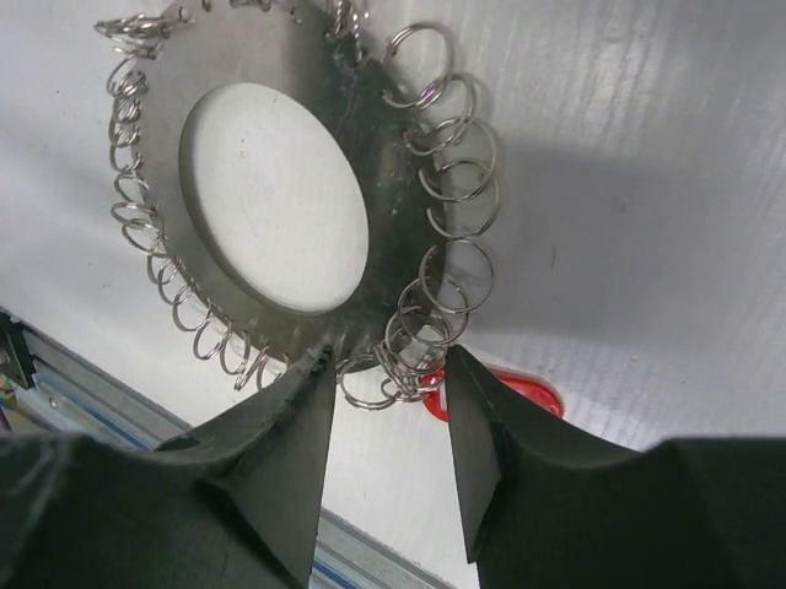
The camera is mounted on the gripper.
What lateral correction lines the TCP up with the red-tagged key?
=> 1.5 cm to the right
